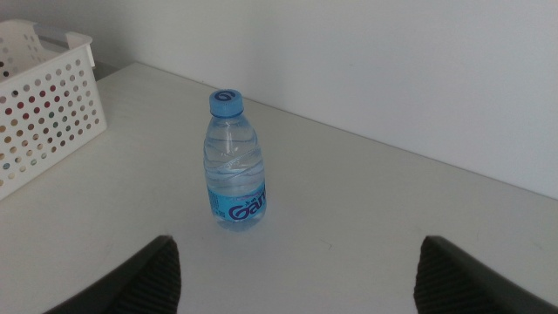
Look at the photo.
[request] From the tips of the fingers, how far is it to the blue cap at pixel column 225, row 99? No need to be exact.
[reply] It's 27 centimeters.
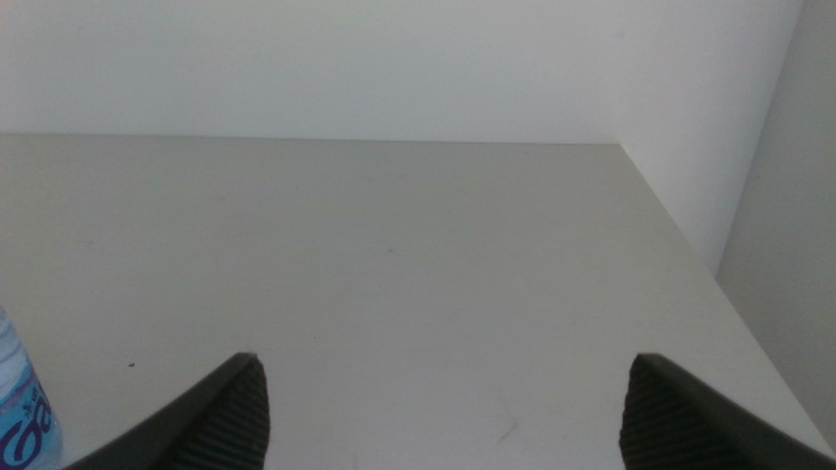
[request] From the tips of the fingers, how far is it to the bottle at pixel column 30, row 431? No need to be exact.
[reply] It's 21 centimeters.
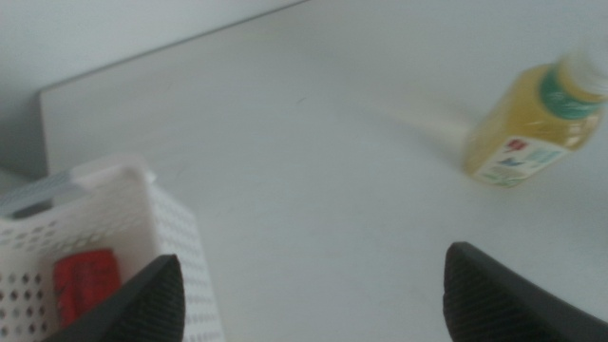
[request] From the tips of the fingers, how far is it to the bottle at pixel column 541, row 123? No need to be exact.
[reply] It's 24 centimeters.
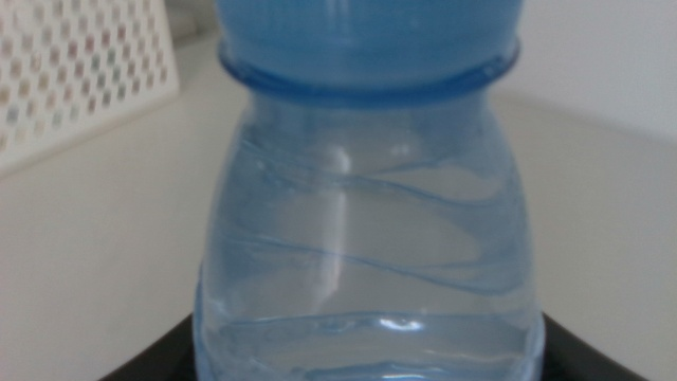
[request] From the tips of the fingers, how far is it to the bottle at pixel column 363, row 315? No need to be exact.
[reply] It's 12 centimeters.
